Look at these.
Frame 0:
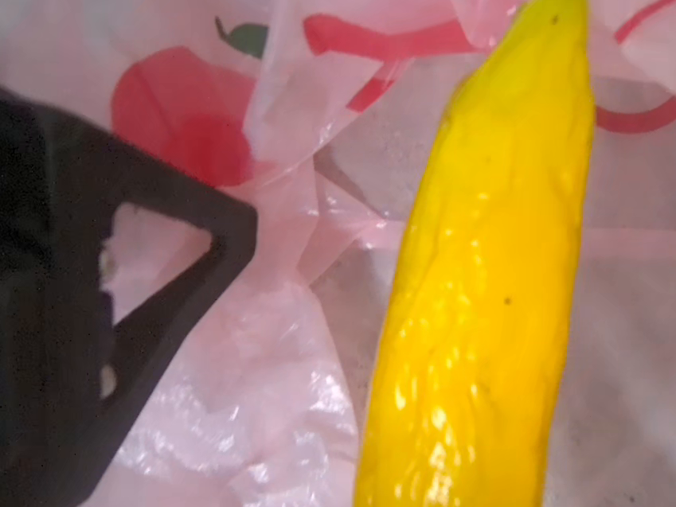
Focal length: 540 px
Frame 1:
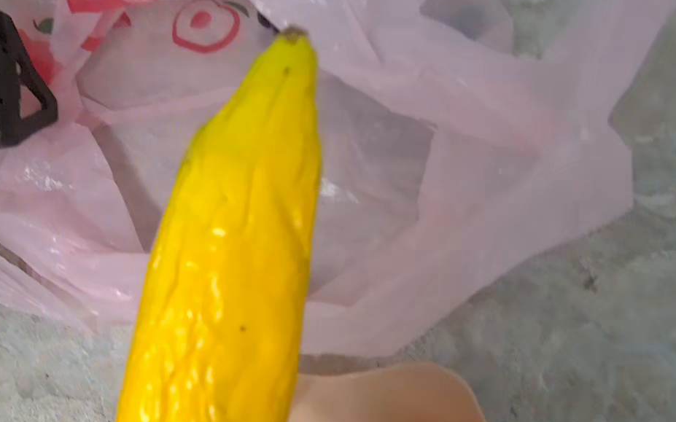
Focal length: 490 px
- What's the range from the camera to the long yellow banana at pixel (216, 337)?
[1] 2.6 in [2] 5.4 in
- [1]
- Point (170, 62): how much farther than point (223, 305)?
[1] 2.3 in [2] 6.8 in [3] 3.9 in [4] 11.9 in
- [4]
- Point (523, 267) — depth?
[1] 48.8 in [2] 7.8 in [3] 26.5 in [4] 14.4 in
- [4]
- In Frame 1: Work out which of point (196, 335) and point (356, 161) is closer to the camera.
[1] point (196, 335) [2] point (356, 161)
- [1]
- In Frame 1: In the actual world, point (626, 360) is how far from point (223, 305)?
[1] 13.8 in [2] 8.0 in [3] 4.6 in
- [1]
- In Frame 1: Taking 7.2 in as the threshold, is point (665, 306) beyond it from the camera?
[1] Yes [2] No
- [1]
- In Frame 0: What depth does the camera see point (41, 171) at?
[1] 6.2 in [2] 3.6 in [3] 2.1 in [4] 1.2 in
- [2]
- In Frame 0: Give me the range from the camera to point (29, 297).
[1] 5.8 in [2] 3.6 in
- [2]
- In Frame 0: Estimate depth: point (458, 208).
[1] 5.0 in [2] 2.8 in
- [2]
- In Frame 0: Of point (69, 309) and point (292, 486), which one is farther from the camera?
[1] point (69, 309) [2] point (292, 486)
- [2]
